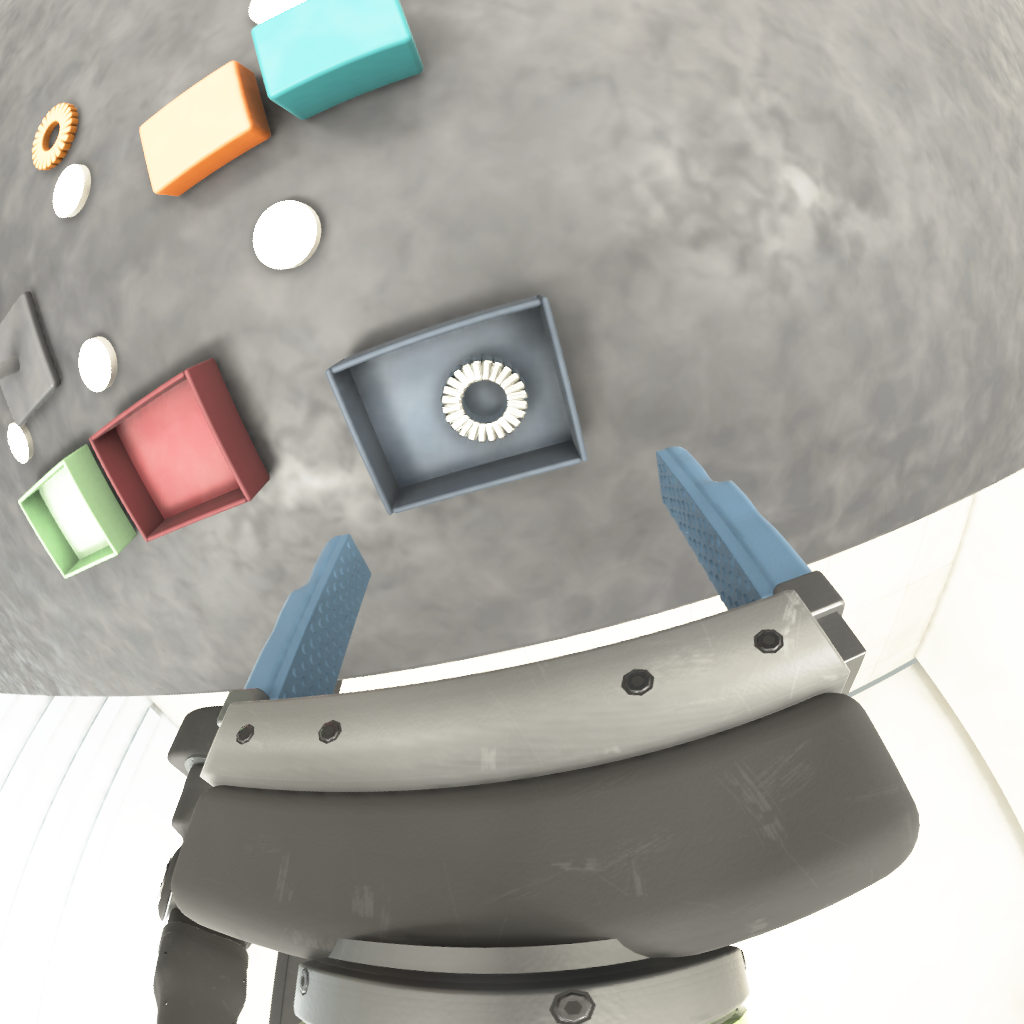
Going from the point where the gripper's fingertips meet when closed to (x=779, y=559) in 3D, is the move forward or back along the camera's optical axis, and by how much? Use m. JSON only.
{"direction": "back", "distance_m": 0.070}

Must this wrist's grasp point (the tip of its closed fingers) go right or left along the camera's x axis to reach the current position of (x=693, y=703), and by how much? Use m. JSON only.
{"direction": "right", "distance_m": 0.027}

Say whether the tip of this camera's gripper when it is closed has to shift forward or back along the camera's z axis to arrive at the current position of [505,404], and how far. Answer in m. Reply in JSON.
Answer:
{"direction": "forward", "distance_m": 0.111}

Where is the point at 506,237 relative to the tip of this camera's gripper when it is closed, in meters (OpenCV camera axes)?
(0.000, -0.161, 0.072)

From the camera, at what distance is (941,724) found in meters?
1.50

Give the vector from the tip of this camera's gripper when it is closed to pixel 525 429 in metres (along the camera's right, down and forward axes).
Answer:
(0.012, -0.055, 0.129)

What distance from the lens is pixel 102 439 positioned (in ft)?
0.80

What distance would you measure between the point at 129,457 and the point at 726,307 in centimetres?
46.6

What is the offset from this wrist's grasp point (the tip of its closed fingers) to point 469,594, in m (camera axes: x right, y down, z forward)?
(-0.031, 0.065, 0.203)

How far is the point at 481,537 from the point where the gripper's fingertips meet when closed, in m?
0.18

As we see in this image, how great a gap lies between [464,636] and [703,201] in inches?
15.04

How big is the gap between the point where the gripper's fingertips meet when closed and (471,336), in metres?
0.14

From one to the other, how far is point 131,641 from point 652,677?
1.989 feet

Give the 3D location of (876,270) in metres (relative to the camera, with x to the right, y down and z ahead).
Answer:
(0.278, -0.184, 0.224)

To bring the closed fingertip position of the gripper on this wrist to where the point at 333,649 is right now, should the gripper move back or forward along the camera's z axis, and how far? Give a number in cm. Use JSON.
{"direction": "back", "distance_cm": 3.1}

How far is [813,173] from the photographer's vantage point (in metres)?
0.19

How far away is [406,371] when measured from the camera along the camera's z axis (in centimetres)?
26.1

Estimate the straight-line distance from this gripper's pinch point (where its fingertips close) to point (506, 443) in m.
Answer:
0.14

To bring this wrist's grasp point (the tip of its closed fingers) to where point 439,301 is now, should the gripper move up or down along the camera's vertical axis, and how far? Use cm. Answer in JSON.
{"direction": "up", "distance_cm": 12.7}

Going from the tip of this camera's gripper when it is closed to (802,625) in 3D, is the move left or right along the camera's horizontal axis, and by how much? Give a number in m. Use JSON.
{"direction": "right", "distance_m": 0.047}
